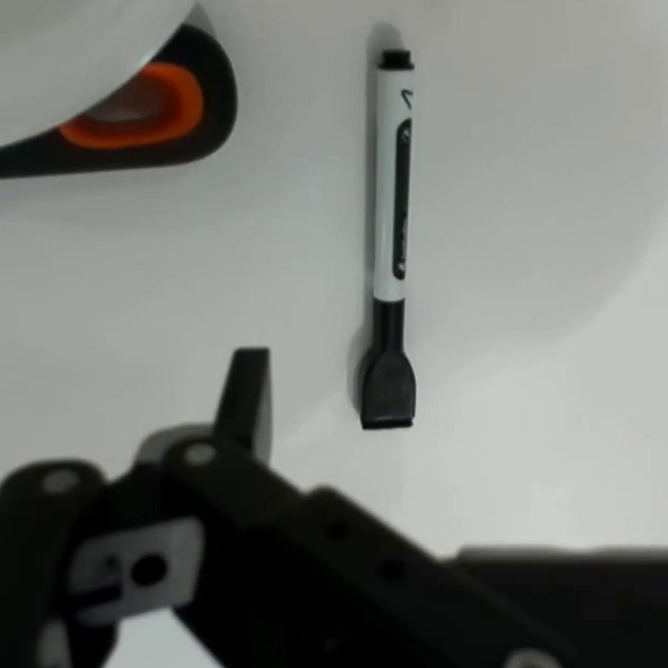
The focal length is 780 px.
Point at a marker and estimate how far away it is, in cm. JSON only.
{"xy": [385, 373], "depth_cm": 26.7}
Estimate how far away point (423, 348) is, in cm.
27.3
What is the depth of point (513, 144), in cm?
24.7
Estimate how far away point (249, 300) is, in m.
0.26
